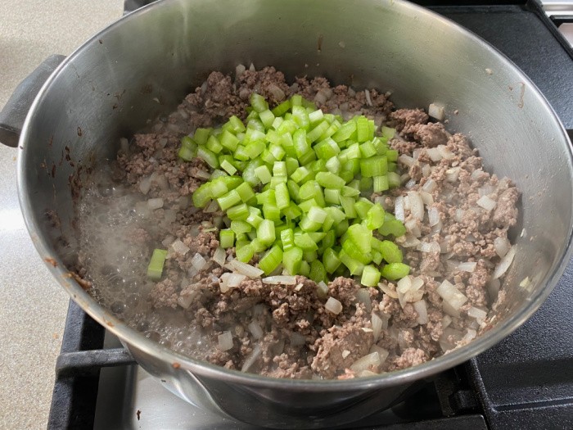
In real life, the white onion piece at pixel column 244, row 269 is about two centimetres long.
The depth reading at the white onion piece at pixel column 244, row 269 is thirty-six centimetres.
